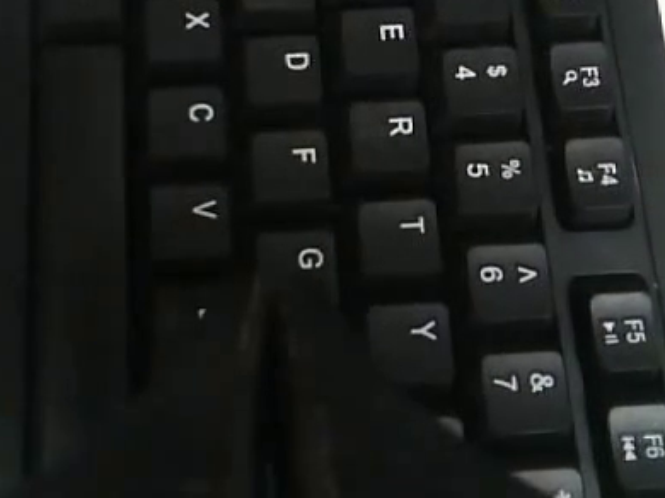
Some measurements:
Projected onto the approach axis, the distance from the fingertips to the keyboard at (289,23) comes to 5.9 centimeters.
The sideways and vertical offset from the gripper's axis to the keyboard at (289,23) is 0.5 centimeters right and 3.9 centimeters up.
